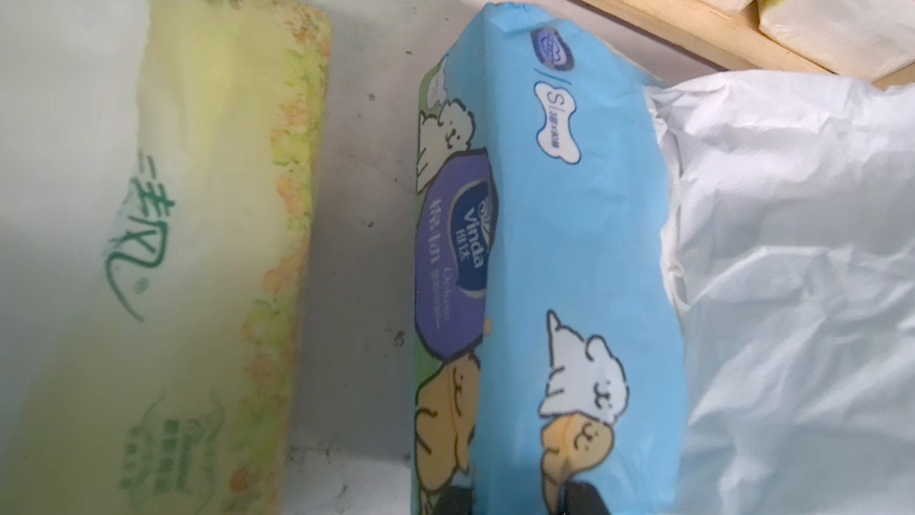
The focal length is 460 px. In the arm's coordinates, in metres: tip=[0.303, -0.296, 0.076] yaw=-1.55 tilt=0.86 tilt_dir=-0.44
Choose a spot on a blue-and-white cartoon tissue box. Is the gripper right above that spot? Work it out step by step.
Blue-and-white cartoon tissue box: at (572, 247)
Going straight down, the gripper lands at: (478, 471)
Error right in the image ~ 0.007 m
Error up in the image ~ 0.045 m
Image right, in the arm's axes = (cos(yaw), sin(yaw)) = (cos(-1.55), sin(-1.55)) = (0.021, -1.000)
Image up, in the arm's axes = (-sin(yaw), cos(yaw)) = (1.000, 0.021)
Move = error right * image right + error up * image up = 0.007 * (0.021, -1.000) + 0.045 * (1.000, 0.021) = (0.045, -0.006) m
Goal = tip + move = (0.303, -0.296) + (0.045, -0.006) = (0.348, -0.302) m
Distance to move = sqrt(0.045**2 + (-0.006)**2) = 0.045 m
Lined up (within 0.02 m)? 0.045 >= 0.02, so no
